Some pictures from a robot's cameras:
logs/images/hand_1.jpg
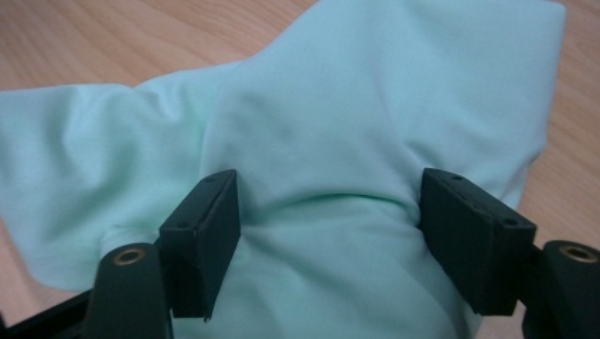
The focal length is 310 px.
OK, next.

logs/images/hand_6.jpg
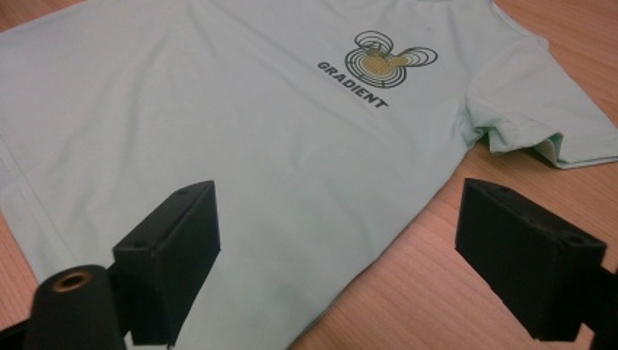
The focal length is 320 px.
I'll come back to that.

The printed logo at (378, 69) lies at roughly 25.7 centimetres from the camera.
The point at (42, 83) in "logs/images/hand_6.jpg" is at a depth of 24.0 centimetres.
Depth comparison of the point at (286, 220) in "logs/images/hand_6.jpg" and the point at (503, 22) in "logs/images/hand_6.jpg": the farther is the point at (503, 22) in "logs/images/hand_6.jpg".
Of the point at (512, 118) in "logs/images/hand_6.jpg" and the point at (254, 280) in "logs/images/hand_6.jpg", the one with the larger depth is the point at (512, 118) in "logs/images/hand_6.jpg".
